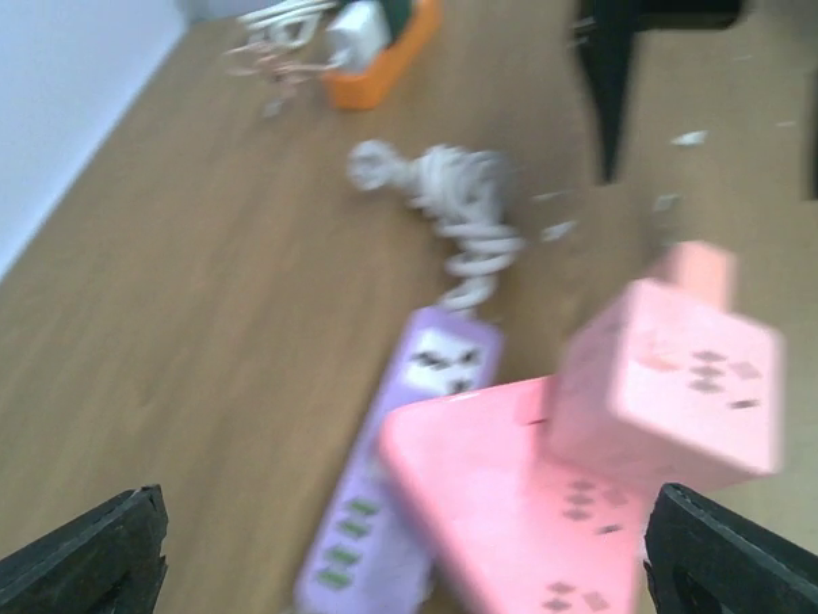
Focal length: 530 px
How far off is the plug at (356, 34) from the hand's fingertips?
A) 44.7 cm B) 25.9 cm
A) 44.7 cm
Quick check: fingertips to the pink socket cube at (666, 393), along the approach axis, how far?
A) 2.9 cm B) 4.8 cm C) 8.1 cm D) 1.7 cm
C) 8.1 cm
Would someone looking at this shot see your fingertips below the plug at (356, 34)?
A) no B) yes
B) yes
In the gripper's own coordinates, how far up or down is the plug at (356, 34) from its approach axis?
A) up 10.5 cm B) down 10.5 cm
A) up 10.5 cm
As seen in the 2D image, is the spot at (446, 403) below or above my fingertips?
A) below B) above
B) above
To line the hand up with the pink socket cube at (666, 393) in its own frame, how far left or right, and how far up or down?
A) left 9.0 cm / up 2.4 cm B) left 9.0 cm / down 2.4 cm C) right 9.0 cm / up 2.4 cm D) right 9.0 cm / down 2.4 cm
D) right 9.0 cm / down 2.4 cm
